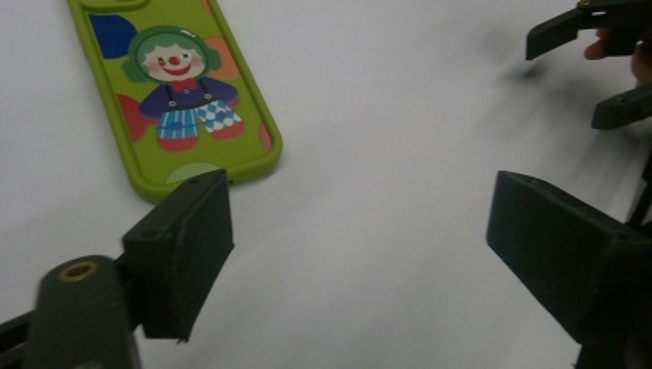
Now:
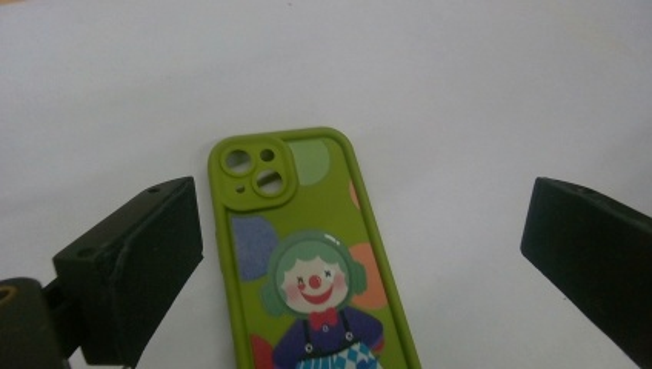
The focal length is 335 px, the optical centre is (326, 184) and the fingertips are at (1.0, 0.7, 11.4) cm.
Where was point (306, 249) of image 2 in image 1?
[164, 39]
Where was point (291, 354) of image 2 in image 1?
[156, 107]
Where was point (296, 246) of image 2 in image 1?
[154, 37]
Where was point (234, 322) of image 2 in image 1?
[101, 86]
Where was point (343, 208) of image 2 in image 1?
[196, 12]
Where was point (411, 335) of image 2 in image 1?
[262, 97]
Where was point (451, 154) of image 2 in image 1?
out of view
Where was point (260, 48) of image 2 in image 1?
out of view
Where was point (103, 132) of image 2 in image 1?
out of view
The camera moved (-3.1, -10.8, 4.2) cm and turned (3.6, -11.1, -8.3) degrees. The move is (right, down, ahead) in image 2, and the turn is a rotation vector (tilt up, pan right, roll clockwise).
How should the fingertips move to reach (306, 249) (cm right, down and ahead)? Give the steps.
In image 1: (164, 39)
Lens distortion: small
Without the rotation = (164, 39) rotated by (-3.6, 11.1, 8.3) degrees = (259, 56)
Disparity in y = 56 - 249 = -193 px
Pixels from centre = 56 - 184 = -128 px
Depth = (focal length * move down - pixels from centre * move ahead) / disparity = (335 * (-10.8) - (-128) * 4.2) / (-193) = (-3618 - (-537.6)) / (-193) = -3080.4 / (-193) = 16.0 cm
Right of the camera = (x - centre x) * depth / focal length = (306 - 326) * 16.0 / 335 = -1.0 cm
Down from the camera = (y - centre y) * depth / focal length = (249 - 184) * 16.0 / 335 = 3.1 cm
From the fingertips = (right, down, depth) - fingertips = (-1.0, 3.1, 16.0) - (1.0, 0.7, 11.4) = (-2.0, 2.4, 4.6) cm
Would the fingertips close on that exact spot? no
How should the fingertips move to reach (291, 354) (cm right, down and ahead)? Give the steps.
In image 1: (156, 107)
Lens distortion: small
Without the rotation = (156, 107) rotated by (-3.6, 11.1, 8.3) degrees = (243, 116)
Disparity in y = 116 - 354 = -238 px
Pixels from centre = 116 - 184 = -68 px
Depth = (focal length * move down - pixels from centre * move ahead) / disparity = (335 * (-10.8) - (-68) * 4.2) / (-238) = (-3618 - (-285.6)) / (-238) = -3332.4 / (-238) = 14.0 cm
Right of the camera = (x - centre x) * depth / focal length = (291 - 326) * 14.0 / 335 = -1.5 cm
Down from the camera = (y - centre y) * depth / focal length = (354 - 184) * 14.0 / 335 = 7.1 cm
From the fingertips = (right, down, depth) - fingertips = (-1.5, 7.1, 14.0) - (1.0, 0.7, 11.4) = (-2.5, 6.4, 2.6) cm
Would the fingertips close on that exact spot? no
